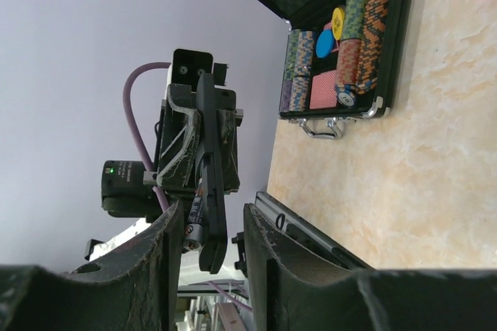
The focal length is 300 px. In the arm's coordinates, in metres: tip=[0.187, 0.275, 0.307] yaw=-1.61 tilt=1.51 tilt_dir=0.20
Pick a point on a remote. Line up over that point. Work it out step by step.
Remote: pixel (213, 200)
Spot straight below the gripper: (213, 208)
Offset right in the picture: about 0.002 m
Offset up in the picture: about 0.004 m
Picture right, in the arm's axes = (cos(yaw), sin(yaw)) = (cos(-1.61), sin(-1.61)) = (-0.039, -0.999)
Picture up, in the arm's axes = (-sin(yaw), cos(yaw)) = (0.999, -0.039)
Move = offset right * picture right + offset up * picture up = 0.002 * (-0.039, -0.999) + 0.004 * (0.999, -0.039) = (0.004, -0.002) m
New position = tip + move = (0.187, 0.275) + (0.004, -0.002) = (0.191, 0.273) m
Length of the move = sqrt(0.004^2 + (-0.002)^2) = 0.004 m
Already lined up (within 0.02 m)? 0.004 < 0.02, so yes
